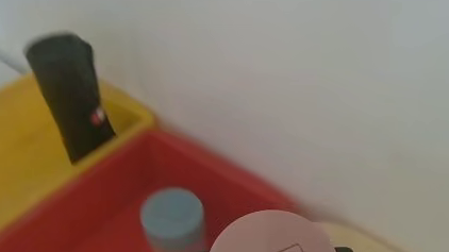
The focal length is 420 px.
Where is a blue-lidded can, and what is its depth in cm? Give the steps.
Pixel: (171, 215)
Edges: (154, 247), (203, 225)
Span in pixels = sqrt((203 - 154)^2 + (247 - 225)^2) = 54 px
Physical span: about 4.2 cm
Distance from the camera = focal length * physical span / span in pixels = 420 * 4.2 / 54 = 32.7 cm
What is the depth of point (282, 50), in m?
0.291
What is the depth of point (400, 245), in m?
0.321
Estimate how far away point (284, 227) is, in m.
0.163
